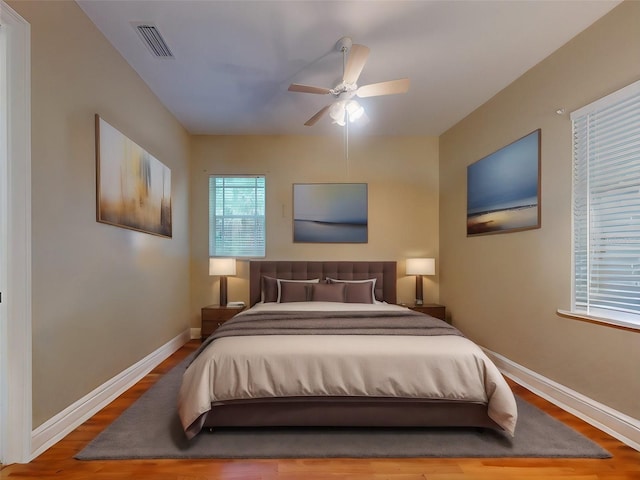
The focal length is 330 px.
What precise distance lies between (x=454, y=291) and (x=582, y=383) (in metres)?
2.08

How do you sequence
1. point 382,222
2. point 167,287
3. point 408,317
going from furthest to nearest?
1. point 382,222
2. point 167,287
3. point 408,317

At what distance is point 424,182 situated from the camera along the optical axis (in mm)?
5105

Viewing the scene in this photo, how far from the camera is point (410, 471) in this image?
1.89m

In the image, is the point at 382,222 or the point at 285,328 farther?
the point at 382,222

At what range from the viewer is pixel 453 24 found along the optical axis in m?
2.57

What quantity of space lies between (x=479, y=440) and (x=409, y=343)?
2.40 ft

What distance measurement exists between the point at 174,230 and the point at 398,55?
3302 millimetres

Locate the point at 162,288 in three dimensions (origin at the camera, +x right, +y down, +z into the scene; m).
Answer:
(-1.85, 0.57, 3.93)

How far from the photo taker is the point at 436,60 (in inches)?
120

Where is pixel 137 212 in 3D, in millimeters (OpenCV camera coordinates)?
(-1769, -267, 3240)

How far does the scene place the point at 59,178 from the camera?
221 centimetres

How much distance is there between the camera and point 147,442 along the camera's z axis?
2.15 meters

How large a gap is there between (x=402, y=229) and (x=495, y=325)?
6.22 feet

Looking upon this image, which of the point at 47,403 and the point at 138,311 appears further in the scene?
the point at 138,311

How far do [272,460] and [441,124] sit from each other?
437 centimetres

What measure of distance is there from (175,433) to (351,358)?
51.3 inches

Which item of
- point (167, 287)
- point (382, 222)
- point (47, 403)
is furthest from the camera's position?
point (382, 222)

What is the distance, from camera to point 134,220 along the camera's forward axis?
10.5 ft

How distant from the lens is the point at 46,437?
2.07 m

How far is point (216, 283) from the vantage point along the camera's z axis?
16.3 ft

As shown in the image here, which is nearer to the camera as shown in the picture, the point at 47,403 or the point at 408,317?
the point at 47,403

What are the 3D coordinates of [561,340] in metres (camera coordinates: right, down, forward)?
(2.02, 0.84, 2.79)
